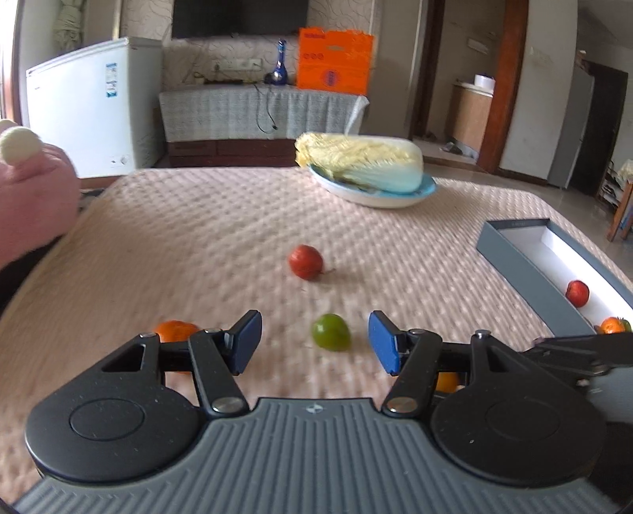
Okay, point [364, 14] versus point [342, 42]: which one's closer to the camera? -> Point [342, 42].
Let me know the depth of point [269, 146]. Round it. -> 1.7 m.
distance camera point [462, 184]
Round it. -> 0.6 m.
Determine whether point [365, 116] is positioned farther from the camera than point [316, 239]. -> Yes.
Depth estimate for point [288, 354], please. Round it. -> 0.2 m.
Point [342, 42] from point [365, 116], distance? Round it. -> 0.7 m.
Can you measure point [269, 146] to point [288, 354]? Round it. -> 1.6 m.
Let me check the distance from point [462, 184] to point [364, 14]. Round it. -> 1.8 m.
